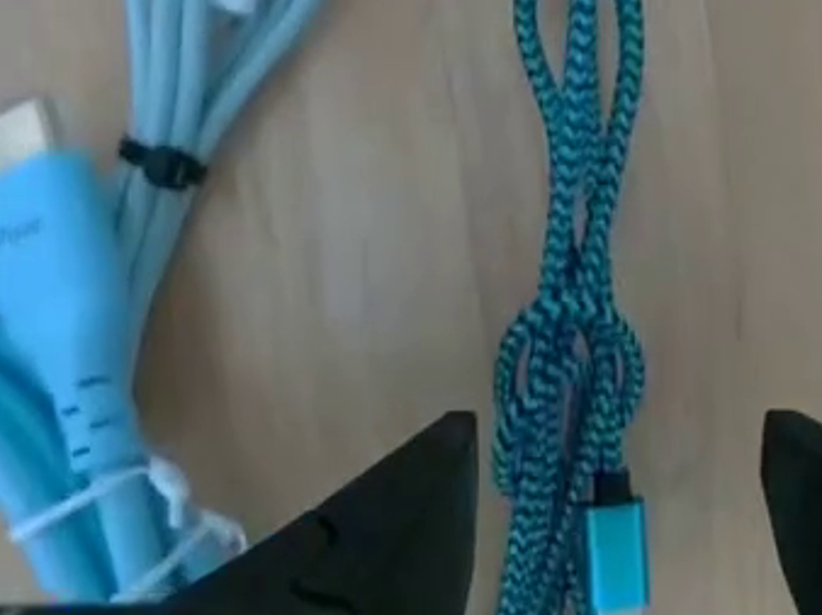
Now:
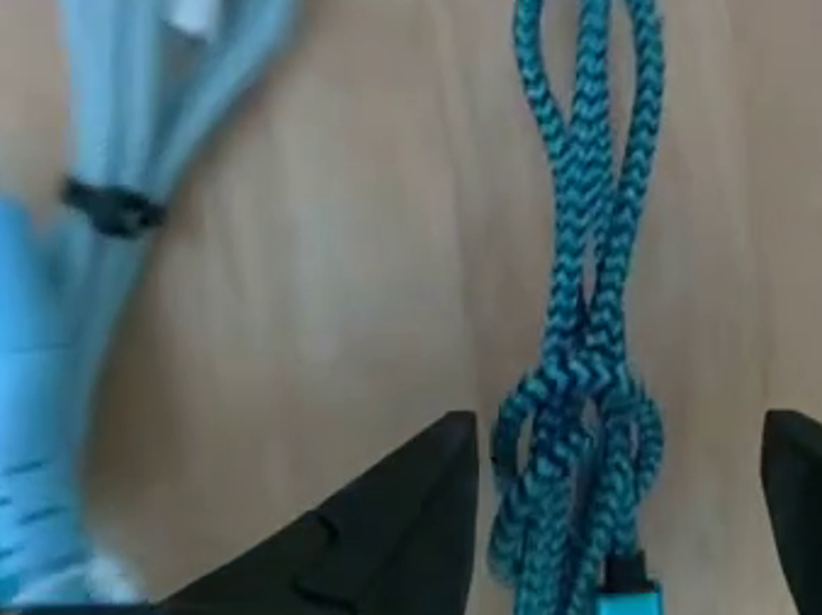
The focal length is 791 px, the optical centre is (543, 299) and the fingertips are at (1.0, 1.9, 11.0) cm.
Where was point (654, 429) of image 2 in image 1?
[636, 358]
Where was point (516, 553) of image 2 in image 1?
[515, 462]
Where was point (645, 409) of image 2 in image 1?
[628, 339]
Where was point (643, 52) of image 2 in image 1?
[625, 27]
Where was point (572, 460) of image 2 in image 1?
[564, 382]
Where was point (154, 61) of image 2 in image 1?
[200, 38]
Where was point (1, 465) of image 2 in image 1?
[72, 381]
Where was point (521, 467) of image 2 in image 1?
[519, 388]
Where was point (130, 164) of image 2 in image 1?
[179, 127]
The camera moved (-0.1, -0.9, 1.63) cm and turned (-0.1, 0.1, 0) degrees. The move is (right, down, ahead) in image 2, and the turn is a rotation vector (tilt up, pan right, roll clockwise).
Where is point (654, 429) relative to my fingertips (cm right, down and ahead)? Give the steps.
Match in image 1: (636, 358)
Lens distortion: small
With the camera's turn undone = (636, 358) rotated by (0.1, -0.1, 0) degrees = (635, 357)
Parallax in y = 357 − 429 = -72 px
Pixels from centre = 357 − 299 = 58 px
Depth = (focal length × move down − pixels from centre × move ahead) / parallax = (791 × (-0.9) − 58 × 1.63) / (-72) = (-711.9 − 94.54) / (-72) = -806.44 / (-72) = 11.2 cm
Right of the camera = (x − centre x) × depth / focal length = (654 − 543) × 11.2 / 791 = 1.6 cm
Down from the camera = (y − centre y) × depth / focal length = (429 − 299) × 11.2 / 791 = 1.8 cm
Offset = (right, down, depth) − fingertips = (1.6, 1.8, 11.2) − (1.0, 1.9, 11.0) = (0.6, -0.1, 0.2) cm
Between the fingers? yes
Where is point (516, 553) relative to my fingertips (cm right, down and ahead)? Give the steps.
Match in image 1: (515, 462)
Lens distortion: small
With the camera's turn undone = (515, 462) rotated by (0.1, -0.1, 0) degrees = (514, 461)
Parallax in y = 461 − 553 = -92 px
Pixels from centre = 461 − 299 = 162 px
Depth = (focal length × move down − pixels from centre × move ahead) / parallax = (791 × (-0.9) − 162 × 1.63) / (-92) = (-711.9 − 264.06) / (-92) = -975.96 / (-92) = 10.6 cm
Right of the camera = (x − centre x) × depth / focal length = (516 − 543) × 10.6 / 791 = -0.4 cm
Down from the camera = (y − centre y) × depth / focal length = (553 − 299) × 10.6 / 791 = 3.4 cm
Offset = (right, down, depth) − fingertips = (-0.4, 3.4, 10.6) − (1.0, 1.9, 11.0) = (-1.4, 1.5, -0.4) cm
Between the fingers? maybe
